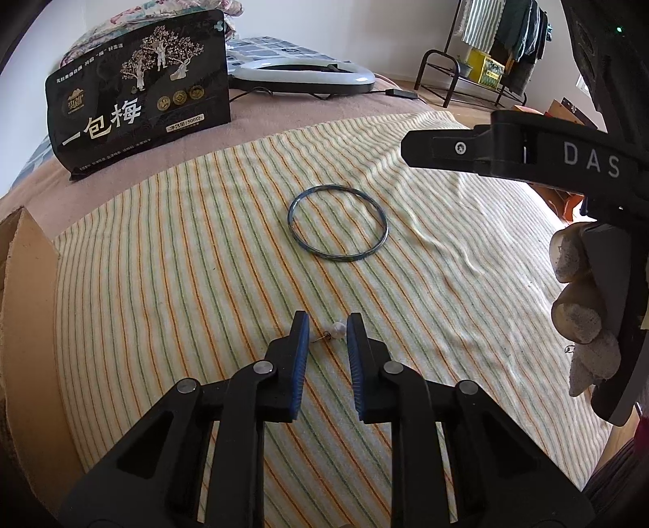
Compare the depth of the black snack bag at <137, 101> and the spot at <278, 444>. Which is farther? black snack bag at <137, 101>
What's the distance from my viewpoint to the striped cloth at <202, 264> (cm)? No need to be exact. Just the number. 14
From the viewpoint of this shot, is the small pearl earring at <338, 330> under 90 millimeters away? no
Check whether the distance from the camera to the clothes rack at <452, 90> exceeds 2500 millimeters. no
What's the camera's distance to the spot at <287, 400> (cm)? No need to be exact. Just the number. 6
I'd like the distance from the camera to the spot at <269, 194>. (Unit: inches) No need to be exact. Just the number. 7
